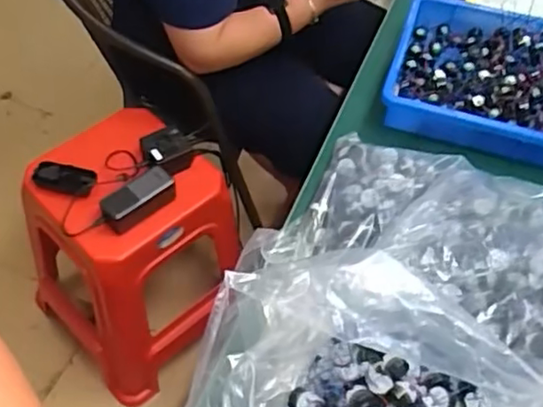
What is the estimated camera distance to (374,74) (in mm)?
949

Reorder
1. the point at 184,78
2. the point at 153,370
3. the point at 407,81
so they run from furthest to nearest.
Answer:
the point at 153,370 → the point at 184,78 → the point at 407,81

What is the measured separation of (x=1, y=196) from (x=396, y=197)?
174.1 centimetres

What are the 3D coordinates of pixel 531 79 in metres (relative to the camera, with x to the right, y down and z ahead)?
(0.352, -0.168, 0.894)

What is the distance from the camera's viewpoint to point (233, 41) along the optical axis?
3.738ft

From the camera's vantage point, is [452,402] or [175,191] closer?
[452,402]

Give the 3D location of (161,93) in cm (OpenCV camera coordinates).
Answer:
(-23.4, -23.3, 132.9)

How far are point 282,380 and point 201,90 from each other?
0.74 m

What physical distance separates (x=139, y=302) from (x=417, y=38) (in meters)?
0.70

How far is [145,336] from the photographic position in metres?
1.28

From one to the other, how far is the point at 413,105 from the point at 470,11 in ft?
0.81

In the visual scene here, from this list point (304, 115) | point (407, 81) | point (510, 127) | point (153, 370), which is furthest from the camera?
point (304, 115)

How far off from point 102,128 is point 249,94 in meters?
0.34

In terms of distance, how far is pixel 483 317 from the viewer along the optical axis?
55.4 centimetres

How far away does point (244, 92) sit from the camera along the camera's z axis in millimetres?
1377

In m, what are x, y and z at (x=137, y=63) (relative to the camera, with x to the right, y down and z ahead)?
(-0.263, -0.274, 1.226)

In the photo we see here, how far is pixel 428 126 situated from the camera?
0.88 meters

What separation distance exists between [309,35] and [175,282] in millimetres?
743

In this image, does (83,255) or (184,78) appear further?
(184,78)

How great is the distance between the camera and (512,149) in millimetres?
853

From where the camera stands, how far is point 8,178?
2086 millimetres

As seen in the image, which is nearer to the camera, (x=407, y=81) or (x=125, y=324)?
(x=407, y=81)

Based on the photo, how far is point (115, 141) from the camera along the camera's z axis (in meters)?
1.20
